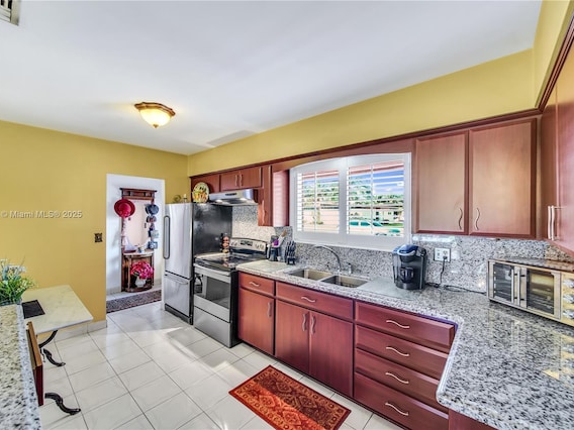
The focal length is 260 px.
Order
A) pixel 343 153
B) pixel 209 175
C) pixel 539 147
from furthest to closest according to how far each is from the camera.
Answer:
pixel 209 175 > pixel 343 153 > pixel 539 147

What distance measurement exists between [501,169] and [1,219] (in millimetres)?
4627

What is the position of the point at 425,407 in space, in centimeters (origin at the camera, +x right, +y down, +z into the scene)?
(89, 124, 174)

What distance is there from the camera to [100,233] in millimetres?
3451

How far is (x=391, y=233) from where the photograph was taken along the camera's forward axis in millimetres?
2340

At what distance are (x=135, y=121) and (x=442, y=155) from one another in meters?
3.02

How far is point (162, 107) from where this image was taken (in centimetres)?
248

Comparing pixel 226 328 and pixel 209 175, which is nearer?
pixel 226 328

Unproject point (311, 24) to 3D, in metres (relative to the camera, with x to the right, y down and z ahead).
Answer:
(0.13, -1.07, 1.49)

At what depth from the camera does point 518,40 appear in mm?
1671

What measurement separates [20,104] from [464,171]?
3.84 meters

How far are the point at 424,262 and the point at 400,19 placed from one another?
1.71 meters

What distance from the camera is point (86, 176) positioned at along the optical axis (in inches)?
132

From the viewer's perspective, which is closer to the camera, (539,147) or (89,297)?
(539,147)

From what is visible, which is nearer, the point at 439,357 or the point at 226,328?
the point at 439,357

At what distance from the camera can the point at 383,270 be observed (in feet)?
8.23

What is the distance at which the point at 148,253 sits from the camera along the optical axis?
5.43m

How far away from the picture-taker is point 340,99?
8.01 ft

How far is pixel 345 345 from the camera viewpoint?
2130 mm

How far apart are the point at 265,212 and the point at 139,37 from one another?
2.01 m

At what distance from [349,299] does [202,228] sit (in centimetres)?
238

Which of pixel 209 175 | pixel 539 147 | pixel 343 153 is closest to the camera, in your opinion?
pixel 539 147

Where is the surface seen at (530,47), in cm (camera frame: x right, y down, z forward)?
(152, -105, 173)
